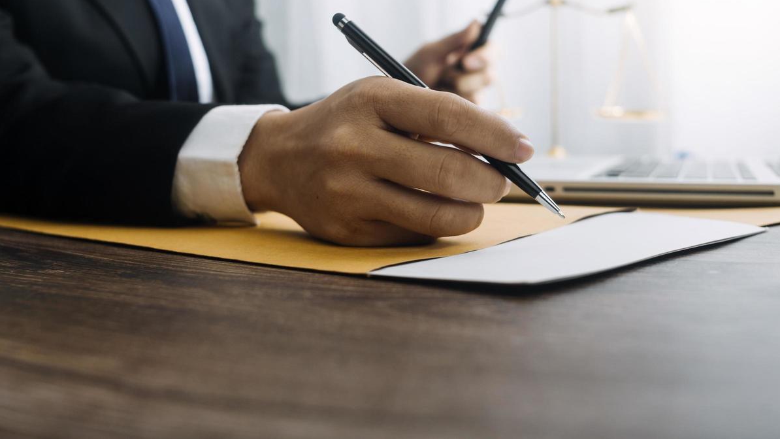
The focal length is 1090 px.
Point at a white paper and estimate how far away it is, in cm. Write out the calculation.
Location: (574, 249)
Endpoints: (369, 275), (764, 228)
Size in the image = √((764 − 369)² + (275 − 228)²) = 398 px
Actual size ≈ 19.3 cm
Depth = focal length × actual size / size in the image = 1090 × 19.3 / 398 = 52.9 cm
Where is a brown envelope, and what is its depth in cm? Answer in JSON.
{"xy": [304, 247], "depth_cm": 55.8}
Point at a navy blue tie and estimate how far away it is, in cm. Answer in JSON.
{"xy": [159, 7], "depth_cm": 91.3}
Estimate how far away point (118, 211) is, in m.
0.626
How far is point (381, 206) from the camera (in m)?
0.543
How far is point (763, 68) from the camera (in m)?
1.154
